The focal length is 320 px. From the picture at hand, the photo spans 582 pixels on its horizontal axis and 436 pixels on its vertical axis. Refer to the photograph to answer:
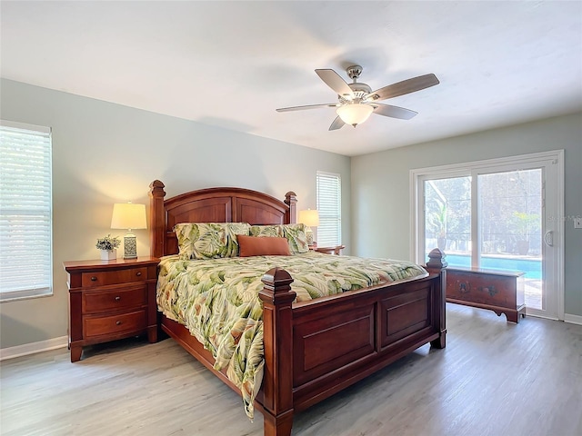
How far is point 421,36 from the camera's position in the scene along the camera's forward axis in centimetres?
220

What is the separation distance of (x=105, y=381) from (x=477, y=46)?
3.77m

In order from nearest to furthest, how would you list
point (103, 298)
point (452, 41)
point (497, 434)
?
point (497, 434) < point (452, 41) < point (103, 298)

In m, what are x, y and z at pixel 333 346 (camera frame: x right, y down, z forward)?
(0.28, 0.86, 2.11)

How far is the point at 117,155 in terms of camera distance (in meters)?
3.52

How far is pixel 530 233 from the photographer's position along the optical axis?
4129mm

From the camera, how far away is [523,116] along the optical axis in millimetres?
3883

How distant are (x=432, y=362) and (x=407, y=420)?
914 millimetres

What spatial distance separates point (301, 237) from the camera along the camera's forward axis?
4.19 meters

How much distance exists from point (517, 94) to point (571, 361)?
2.53m

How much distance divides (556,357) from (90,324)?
4.15 meters

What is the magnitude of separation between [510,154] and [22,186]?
564 cm

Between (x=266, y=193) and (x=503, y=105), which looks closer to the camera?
(x=503, y=105)

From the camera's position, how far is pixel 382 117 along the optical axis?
3875mm

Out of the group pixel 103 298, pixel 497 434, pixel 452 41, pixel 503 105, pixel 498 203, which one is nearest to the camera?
pixel 497 434

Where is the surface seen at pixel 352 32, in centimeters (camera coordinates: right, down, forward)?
(42, -126, 215)

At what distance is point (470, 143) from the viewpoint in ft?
15.2

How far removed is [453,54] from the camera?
2.45 meters

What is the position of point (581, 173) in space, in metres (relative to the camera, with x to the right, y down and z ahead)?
(3.42, -0.52, 3.74)

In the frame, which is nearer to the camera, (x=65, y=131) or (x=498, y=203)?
(x=65, y=131)

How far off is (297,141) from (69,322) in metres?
3.74

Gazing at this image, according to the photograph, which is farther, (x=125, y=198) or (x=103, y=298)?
(x=125, y=198)

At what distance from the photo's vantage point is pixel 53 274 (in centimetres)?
312
